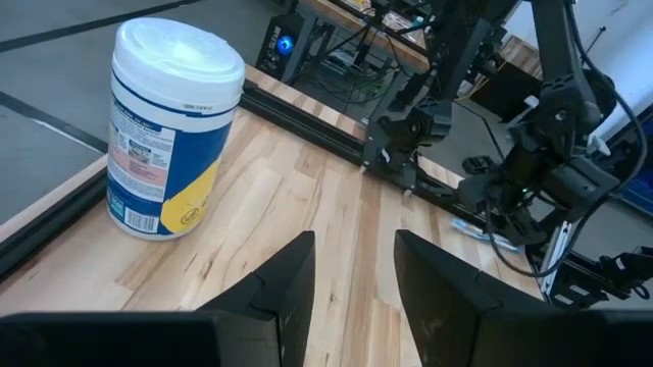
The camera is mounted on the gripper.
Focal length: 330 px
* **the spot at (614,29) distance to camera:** 381.9 cm
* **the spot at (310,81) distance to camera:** 250.8 cm
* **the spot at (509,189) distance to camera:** 51.1 cm
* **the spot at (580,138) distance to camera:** 43.6 cm
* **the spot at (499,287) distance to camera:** 6.6 cm
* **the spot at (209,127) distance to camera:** 29.6 cm
